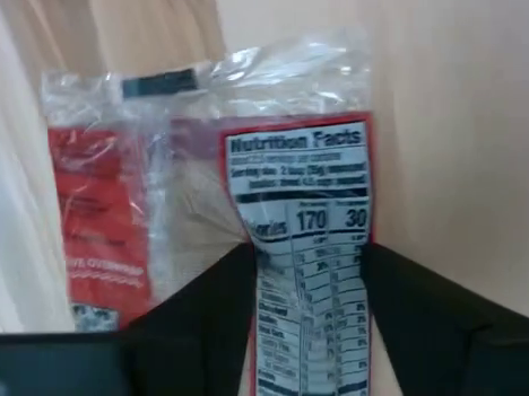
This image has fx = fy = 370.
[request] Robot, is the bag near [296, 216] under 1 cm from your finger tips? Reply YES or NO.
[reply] NO
